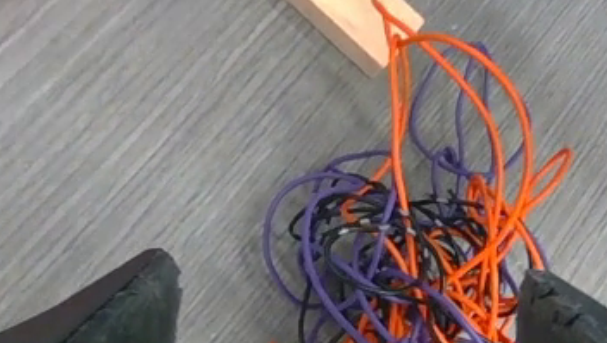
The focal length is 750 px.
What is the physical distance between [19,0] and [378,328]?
148mm

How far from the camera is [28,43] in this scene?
0.772 ft

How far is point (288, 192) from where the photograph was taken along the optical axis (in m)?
0.247

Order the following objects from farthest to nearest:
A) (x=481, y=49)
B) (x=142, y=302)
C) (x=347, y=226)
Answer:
(x=481, y=49), (x=347, y=226), (x=142, y=302)

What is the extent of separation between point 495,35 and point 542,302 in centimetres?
17.2

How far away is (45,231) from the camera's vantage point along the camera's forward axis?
0.227m

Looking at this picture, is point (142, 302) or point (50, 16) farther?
point (50, 16)

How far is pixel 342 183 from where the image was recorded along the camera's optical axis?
244mm

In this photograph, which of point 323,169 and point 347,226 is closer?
point 347,226

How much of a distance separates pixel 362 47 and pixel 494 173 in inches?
2.57

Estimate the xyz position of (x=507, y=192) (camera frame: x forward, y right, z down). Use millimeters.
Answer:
(267, 75, 8)

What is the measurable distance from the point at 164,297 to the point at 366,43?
13.4 centimetres

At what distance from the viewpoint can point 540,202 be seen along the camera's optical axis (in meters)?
0.270

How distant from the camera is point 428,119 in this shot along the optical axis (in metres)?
0.264

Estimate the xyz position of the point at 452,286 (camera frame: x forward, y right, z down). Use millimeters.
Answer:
(214, 44, 34)

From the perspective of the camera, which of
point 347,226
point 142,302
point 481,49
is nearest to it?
point 142,302

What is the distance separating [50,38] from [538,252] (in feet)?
0.573

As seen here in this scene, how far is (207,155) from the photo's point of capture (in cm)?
24.3

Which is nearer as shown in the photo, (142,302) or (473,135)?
(142,302)

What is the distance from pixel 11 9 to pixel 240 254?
10.3 cm

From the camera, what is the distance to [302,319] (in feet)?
0.780

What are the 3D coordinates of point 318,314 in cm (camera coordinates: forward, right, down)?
(24.2, 0.5, 4.7)

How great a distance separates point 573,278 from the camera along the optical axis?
26.8 cm
